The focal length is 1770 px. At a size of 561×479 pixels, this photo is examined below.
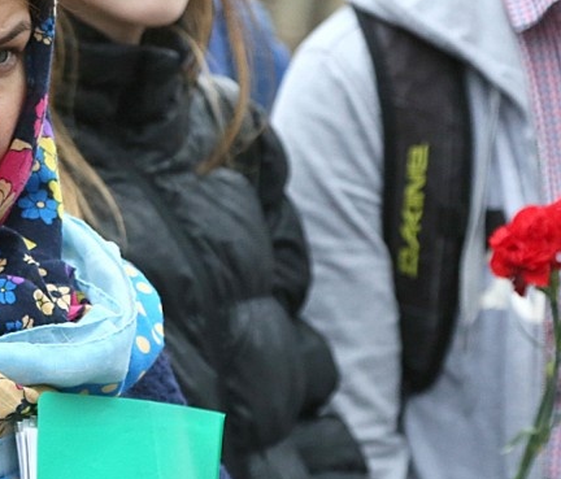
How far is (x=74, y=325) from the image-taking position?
1949mm

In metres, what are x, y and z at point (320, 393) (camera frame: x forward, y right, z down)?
(2.78, 0.06, 0.24)

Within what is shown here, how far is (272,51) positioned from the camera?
3994 millimetres

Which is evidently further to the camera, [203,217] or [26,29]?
[203,217]

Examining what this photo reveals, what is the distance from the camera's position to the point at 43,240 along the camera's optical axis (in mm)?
2021

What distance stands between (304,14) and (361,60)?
1169 centimetres

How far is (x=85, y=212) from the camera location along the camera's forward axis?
242cm

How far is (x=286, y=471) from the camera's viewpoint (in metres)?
2.62

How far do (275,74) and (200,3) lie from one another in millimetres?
1078

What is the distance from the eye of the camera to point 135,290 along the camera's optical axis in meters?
2.13

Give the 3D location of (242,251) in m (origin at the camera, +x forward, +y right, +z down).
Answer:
(2.60, -0.06, 0.02)

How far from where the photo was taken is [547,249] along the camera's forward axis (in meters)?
2.19

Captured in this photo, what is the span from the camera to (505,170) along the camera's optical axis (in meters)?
2.87

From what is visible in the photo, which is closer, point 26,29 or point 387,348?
point 26,29

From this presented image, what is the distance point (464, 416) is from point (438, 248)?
287mm

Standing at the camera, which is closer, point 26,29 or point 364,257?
point 26,29

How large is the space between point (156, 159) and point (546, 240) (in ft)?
2.18

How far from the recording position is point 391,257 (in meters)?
2.89

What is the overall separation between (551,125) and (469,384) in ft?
1.47

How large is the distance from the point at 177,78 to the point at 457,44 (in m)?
0.50

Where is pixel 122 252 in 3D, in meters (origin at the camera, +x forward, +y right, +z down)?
(2.45, -0.22, 0.02)
